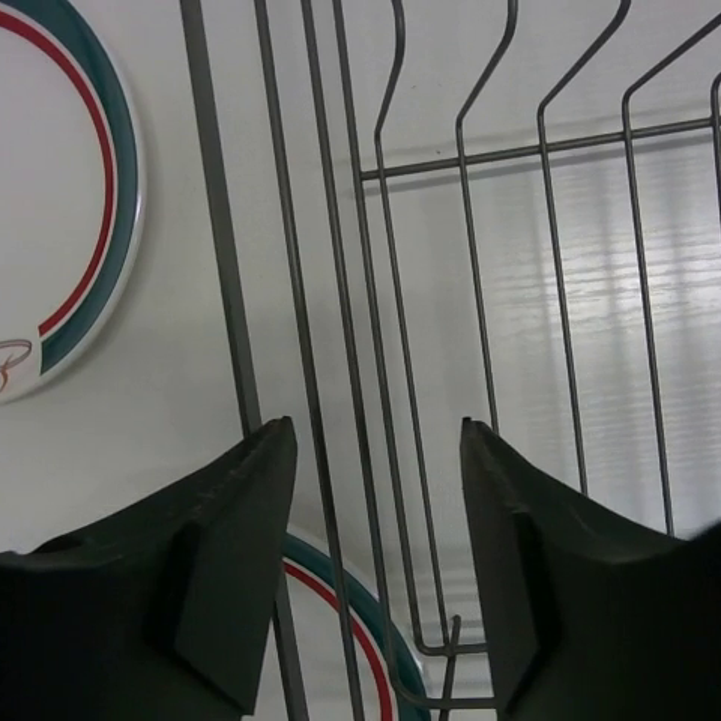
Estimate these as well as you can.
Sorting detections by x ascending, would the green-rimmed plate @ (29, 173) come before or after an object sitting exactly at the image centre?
Before
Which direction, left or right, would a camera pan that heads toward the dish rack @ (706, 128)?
Right
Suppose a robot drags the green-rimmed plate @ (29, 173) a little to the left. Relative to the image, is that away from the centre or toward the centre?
Away from the centre
